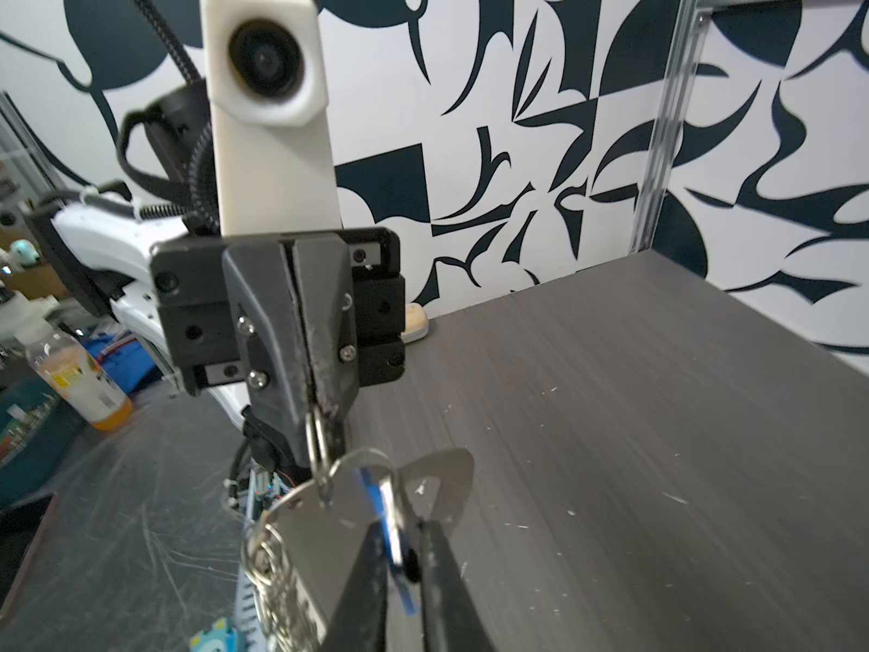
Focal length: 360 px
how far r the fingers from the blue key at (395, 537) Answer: approx. 0.9 centimeters
